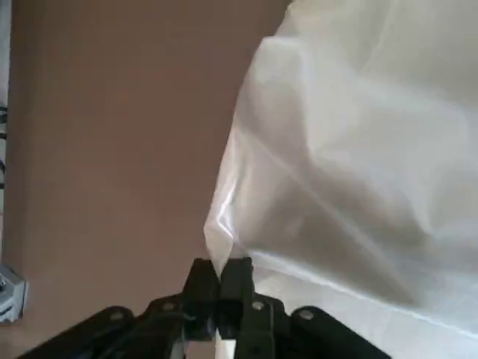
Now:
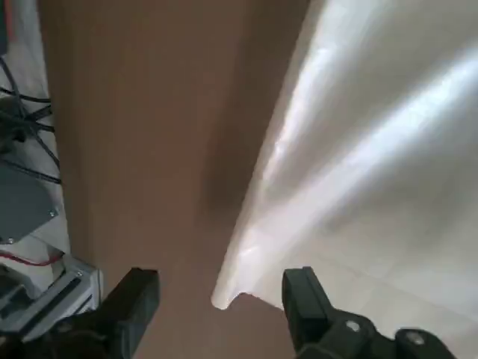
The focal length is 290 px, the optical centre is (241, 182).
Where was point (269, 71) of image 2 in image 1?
[210, 138]
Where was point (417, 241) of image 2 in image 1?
hidden
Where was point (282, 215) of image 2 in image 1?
hidden
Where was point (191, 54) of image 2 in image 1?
[144, 105]
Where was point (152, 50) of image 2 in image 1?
[110, 92]
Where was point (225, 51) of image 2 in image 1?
[173, 111]
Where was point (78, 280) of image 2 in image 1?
[1, 288]
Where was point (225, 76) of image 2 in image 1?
[171, 132]
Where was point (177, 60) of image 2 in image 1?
[130, 107]
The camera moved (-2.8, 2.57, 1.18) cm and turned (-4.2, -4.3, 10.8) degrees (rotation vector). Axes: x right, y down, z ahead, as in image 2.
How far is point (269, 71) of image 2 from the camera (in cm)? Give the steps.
Same point in image 1: (210, 138)
Lens distortion: small
With the camera's turn undone = (210, 138) rotated by (4.2, 4.3, -10.8) degrees = (222, 121)
Parallax in y = 121 - 71 = 50 px
Pixels from centre = 121 - 182 = -61 px
Depth = (focal length * move down - pixels from centre * move ahead) / parallax = (290 * 2.57 - (-61) * 1.18) / 50 = (745.3 - (-71.98)) / 50 = 817.28 / 50 = 16.3 cm
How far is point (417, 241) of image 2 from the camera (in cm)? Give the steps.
Same point in image 1: hidden, so can't triangulate
Depth by eye: about 17.6 cm
